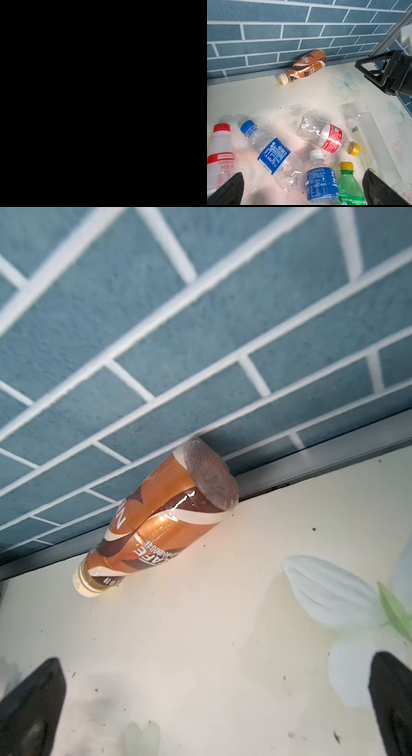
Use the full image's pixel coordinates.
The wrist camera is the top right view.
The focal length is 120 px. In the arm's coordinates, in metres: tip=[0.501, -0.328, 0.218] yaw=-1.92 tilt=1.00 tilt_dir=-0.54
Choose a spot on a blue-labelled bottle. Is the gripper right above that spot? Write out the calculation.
Blue-labelled bottle: pixel (273, 154)
Going straight down, the gripper lands at: (276, 178)
Gap right in the picture ≈ -0.011 m
Gap up in the picture ≈ 0.036 m
Picture right, in the arm's axes = (cos(yaw), sin(yaw)) = (cos(-1.92), sin(-1.92)) = (-0.342, -0.940)
Picture up, in the arm's axes = (-sin(yaw), cos(yaw)) = (0.940, -0.342)
Move = gap right × picture right + gap up × picture up = -0.011 × (-0.342, -0.940) + 0.036 × (0.940, -0.342) = (0.038, -0.002) m
New position = tip + move = (0.501, -0.328) + (0.038, -0.002) = (0.539, -0.330) m
Distance to move = √(0.038² + (-0.002)²) = 0.038 m
Lined up (within 0.02 m)? 0.038 ≥ 0.02, so no
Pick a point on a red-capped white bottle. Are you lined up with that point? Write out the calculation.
Red-capped white bottle: pixel (219, 157)
Going straight down, the gripper lands at: (276, 178)
Gap right in the picture ≈ -0.105 m
Gap up in the picture ≈ 0.032 m
Picture right, in the arm's axes = (cos(yaw), sin(yaw)) = (cos(-1.92), sin(-1.92)) = (-0.342, -0.940)
Picture up, in the arm's axes = (-sin(yaw), cos(yaw)) = (0.940, -0.342)
Move = gap right × picture right + gap up × picture up = -0.105 × (-0.342, -0.940) + 0.032 × (0.940, -0.342) = (0.066, 0.088) m
New position = tip + move = (0.501, -0.328) + (0.066, 0.088) = (0.567, -0.240) m
Distance to move = √(0.066² + 0.088²) = 0.110 m
Lined up (within 0.02 m)? 0.110 ≥ 0.02, so no
